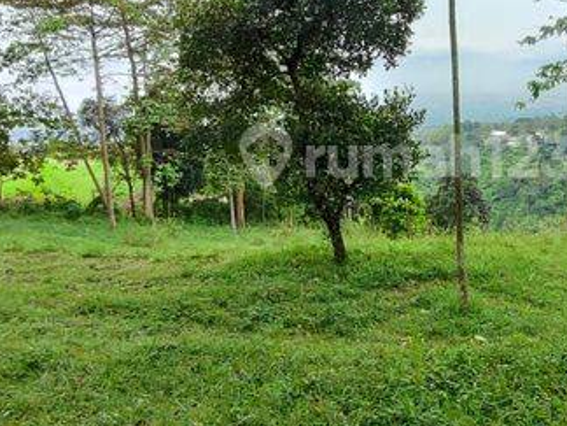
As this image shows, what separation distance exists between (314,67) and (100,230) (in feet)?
45.9

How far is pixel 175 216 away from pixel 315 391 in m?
23.1

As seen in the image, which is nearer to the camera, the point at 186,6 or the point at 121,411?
the point at 121,411

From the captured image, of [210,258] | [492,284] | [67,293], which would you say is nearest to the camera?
[492,284]

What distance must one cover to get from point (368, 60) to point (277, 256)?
4.37 meters

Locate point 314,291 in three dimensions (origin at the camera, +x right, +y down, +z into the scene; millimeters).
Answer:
(591, 1277, 8954)

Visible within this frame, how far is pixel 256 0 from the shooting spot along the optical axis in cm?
867

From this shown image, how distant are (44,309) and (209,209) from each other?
63.2ft

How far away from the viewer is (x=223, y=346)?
7.01m

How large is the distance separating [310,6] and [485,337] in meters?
5.79

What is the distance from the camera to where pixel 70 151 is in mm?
25100

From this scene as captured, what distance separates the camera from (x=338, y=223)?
1000cm

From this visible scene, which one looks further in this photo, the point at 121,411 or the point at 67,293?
the point at 67,293

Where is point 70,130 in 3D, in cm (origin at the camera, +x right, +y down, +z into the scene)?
(-874, -371, 2502)

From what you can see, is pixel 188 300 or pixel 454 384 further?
pixel 188 300

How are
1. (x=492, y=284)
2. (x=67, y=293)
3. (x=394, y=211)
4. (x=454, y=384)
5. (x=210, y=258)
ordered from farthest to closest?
(x=394, y=211), (x=210, y=258), (x=67, y=293), (x=492, y=284), (x=454, y=384)

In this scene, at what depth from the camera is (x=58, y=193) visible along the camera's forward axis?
2676 cm

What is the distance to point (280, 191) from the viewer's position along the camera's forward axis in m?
10.00

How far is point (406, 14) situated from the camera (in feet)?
29.0

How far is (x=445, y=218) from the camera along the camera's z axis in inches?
884

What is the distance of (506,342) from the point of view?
608 centimetres

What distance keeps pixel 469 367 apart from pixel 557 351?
1060mm

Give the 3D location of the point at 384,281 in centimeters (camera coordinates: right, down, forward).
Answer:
(181, 118, 912)
